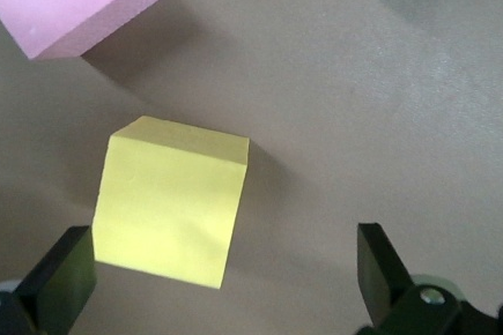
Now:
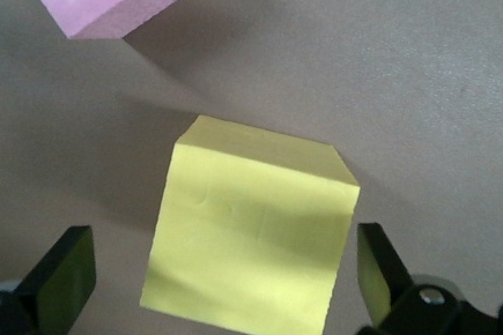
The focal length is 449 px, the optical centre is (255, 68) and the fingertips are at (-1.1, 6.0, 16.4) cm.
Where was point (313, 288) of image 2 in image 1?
[215, 241]
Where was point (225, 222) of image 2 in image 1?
[148, 193]
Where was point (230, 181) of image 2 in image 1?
[152, 164]
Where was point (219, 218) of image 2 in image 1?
[144, 191]
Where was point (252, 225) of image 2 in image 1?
[168, 196]
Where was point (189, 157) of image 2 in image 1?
[120, 146]
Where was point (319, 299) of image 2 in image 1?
[220, 250]
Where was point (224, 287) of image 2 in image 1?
[149, 242]
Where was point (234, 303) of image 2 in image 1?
[156, 254]
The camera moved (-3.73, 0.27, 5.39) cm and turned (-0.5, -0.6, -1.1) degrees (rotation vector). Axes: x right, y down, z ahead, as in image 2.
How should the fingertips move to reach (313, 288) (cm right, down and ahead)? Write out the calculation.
Same point in image 1: (215, 241)
Lens distortion: small
With the camera's turn undone = (215, 241) rotated by (0.5, 0.6, 1.1) degrees = (217, 236)
Shift in x = 217 - 313 = -96 px
Pixels from centre = 217 - 255 = -38 px
Depth = (focal length · move right - pixels from centre · move ahead) / shift = (449 · (-3.73) - (-38) · 5.39) / (-96) = (-1674.77 - (-204.82)) / (-96) = -1469.95 / (-96) = 15.3 cm
Right of the camera = (x - centre x) · depth / focal length = (313 - 255) · 15.3 / 449 = 2.0 cm
Down from the camera = (y - centre y) · depth / focal length = (288 - 68) · 15.3 / 449 = 7.5 cm
From the fingertips = (right, down, depth) - fingertips = (2.0, 7.5, 15.3) - (-1.1, 6.0, 16.4) = (3.1, 1.5, -1.1) cm
Between the fingers? maybe
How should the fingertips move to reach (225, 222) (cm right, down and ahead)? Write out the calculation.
Same point in image 1: (148, 193)
Lens distortion: small
With the camera's turn undone = (148, 193) rotated by (0.5, 0.6, 1.1) degrees = (151, 186)
Shift in x = 151 - 225 = -74 px
Pixels from centre = 151 - 255 = -104 px
Depth = (focal length · move right - pixels from centre · move ahead) / shift = (449 · (-3.73) - (-104) · 5.39) / (-74) = (-1674.77 - (-560.56)) / (-74) = -1114.21 / (-74) = 15.1 cm
Right of the camera = (x - centre x) · depth / focal length = (225 - 255) · 15.1 / 449 = -1.0 cm
Down from the camera = (y - centre y) · depth / focal length = (222 - 68) · 15.1 / 449 = 5.2 cm
From the fingertips = (right, down, depth) - fingertips = (-1.0, 5.2, 15.1) - (-1.1, 6.0, 16.4) = (0.1, -0.8, -1.3) cm
Between the fingers? yes
